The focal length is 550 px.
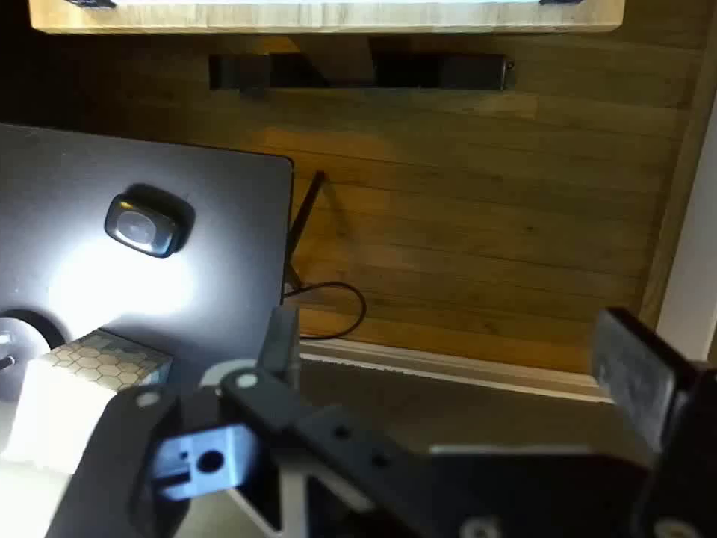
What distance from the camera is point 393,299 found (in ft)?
4.445

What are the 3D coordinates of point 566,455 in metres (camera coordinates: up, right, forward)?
(-0.033, 0.037, 0.098)

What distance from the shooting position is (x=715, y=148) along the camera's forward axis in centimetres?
116.0

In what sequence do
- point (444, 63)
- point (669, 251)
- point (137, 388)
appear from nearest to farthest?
point (137, 388) → point (444, 63) → point (669, 251)

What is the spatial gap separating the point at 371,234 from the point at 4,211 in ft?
2.636

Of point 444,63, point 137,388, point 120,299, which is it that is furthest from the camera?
point 444,63

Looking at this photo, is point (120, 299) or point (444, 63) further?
point (444, 63)

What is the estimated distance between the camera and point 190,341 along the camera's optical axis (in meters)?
0.703

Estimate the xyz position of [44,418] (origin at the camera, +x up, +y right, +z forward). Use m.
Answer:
(-0.163, -0.344, 0.587)

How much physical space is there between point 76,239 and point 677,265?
47.22 inches

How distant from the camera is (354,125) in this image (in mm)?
1276

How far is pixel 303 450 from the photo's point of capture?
0.291 feet

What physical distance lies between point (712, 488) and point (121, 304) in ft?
2.342

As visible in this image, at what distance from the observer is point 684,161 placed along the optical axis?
122.3 centimetres

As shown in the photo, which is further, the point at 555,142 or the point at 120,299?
the point at 555,142

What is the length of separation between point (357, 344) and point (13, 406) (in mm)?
793

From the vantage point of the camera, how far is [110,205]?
2.163 feet

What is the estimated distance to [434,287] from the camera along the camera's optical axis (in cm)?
133.9

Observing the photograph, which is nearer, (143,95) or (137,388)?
(137,388)

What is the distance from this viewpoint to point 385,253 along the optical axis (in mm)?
1331

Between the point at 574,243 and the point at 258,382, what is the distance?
1293 millimetres

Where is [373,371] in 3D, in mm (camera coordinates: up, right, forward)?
(-249, 34, 1328)

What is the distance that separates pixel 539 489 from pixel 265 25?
1.832ft
